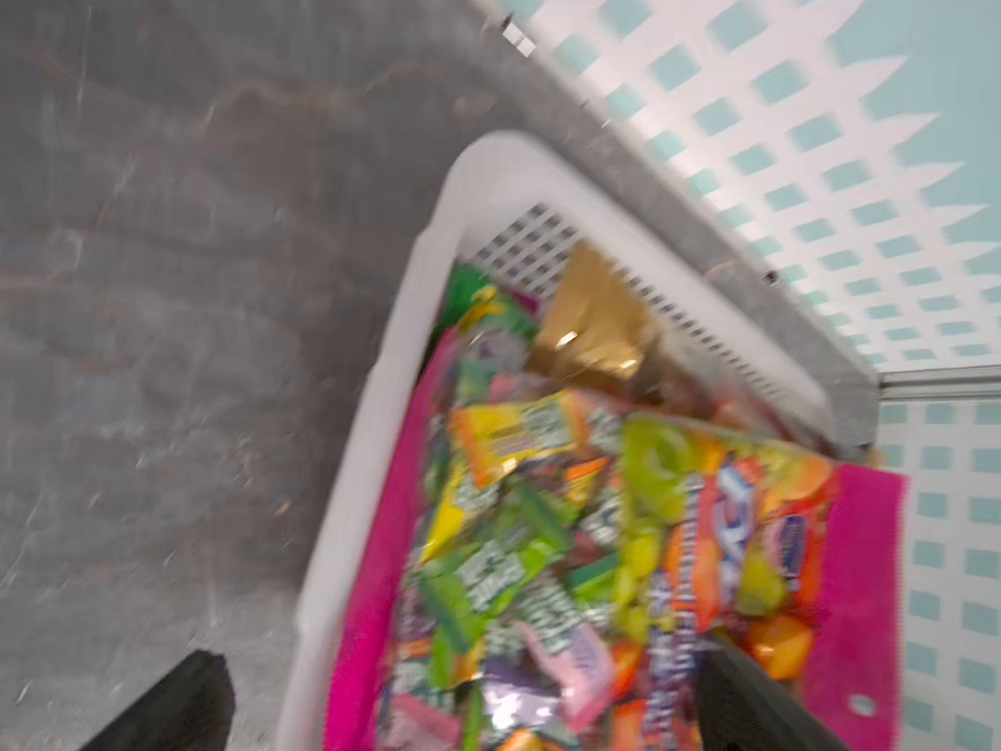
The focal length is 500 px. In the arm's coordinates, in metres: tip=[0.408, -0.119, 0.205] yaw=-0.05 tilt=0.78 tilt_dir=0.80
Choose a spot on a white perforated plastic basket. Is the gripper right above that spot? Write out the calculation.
White perforated plastic basket: pixel (517, 210)
Spot straight below the gripper: (311, 578)
Offset right in the image ≈ 0.092 m
Offset up in the image ≈ 0.143 m
Image right, in the arm's axes = (cos(yaw), sin(yaw)) = (cos(-0.05), sin(-0.05)) = (0.999, -0.050)
Image up, in the arm's axes = (-sin(yaw), cos(yaw)) = (0.050, 0.999)
Move = offset right × image right + offset up × image up = 0.092 × (0.999, -0.050) + 0.143 × (0.050, 0.999) = (0.099, 0.138) m
Goal = tip + move = (0.408, -0.119) + (0.099, 0.138) = (0.507, 0.019) m
Distance to move = √(0.099² + 0.138²) = 0.170 m
Lined up (within 0.02 m)? 0.170 ≥ 0.02, so no
